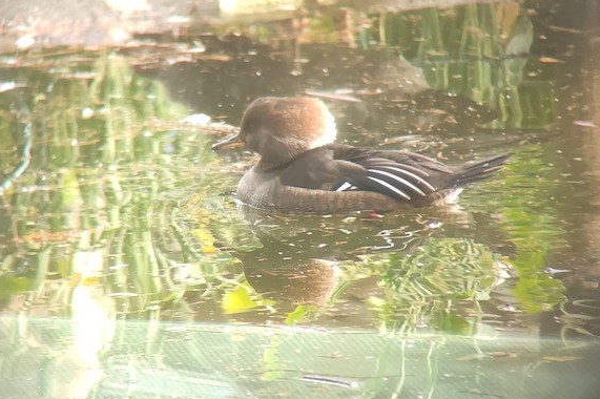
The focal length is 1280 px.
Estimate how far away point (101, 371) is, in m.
2.009
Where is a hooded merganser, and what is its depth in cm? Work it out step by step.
Location: (333, 164)
Edge pixels: (214, 144), (490, 174)
Size in pixels = √((490 − 214)² + (174 − 144)²) = 278 px
Physical size ≈ 42.8 cm
Distance from the camera = focal length × physical size ÷ size in pixels = 1280 × 42.8 ÷ 278 = 197.1 cm
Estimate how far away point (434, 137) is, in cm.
196.2
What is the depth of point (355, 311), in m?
2.027
